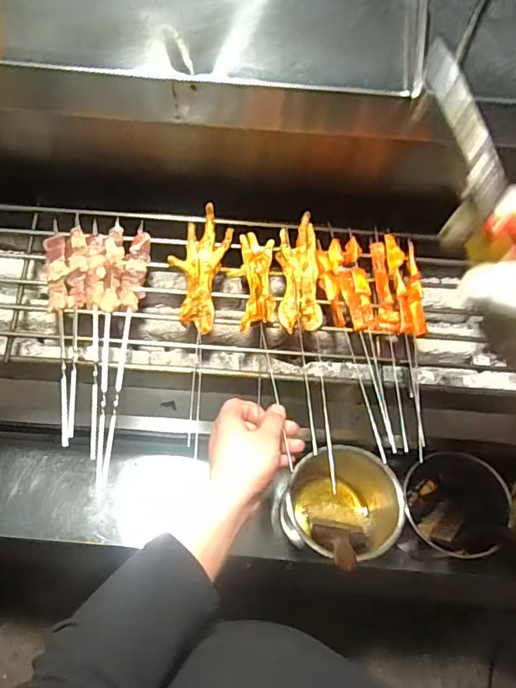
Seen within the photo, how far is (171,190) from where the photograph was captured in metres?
0.726

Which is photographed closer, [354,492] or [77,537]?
[77,537]

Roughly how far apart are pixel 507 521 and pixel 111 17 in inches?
26.75

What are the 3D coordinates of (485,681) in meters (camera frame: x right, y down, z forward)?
(0.628, 0.938, 1.298)

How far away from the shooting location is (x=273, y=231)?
622 mm

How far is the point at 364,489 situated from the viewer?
694 mm

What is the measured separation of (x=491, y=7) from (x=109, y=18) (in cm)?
33.2

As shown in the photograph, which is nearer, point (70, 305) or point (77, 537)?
point (70, 305)

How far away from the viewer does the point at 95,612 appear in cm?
33.1

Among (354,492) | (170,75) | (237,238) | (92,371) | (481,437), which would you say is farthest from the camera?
(481,437)

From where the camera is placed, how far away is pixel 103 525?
2.049 feet

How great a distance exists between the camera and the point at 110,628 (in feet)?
1.060

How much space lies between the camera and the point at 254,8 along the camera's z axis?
0.523m

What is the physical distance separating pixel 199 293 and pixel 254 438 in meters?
0.189

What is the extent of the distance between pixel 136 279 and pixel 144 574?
1.089ft

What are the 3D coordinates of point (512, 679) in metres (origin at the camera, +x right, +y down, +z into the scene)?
(0.735, 0.976, 1.372)

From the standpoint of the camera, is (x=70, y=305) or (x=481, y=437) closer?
(x=70, y=305)

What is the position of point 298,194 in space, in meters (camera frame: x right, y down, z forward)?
(0.041, -0.175, 0.701)

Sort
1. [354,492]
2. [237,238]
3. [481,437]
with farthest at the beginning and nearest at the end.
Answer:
[481,437]
[354,492]
[237,238]

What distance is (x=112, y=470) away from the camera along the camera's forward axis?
2.152 ft

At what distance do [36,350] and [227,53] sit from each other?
1.134 feet

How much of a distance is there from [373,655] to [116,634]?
124.6 cm

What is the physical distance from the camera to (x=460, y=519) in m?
0.639
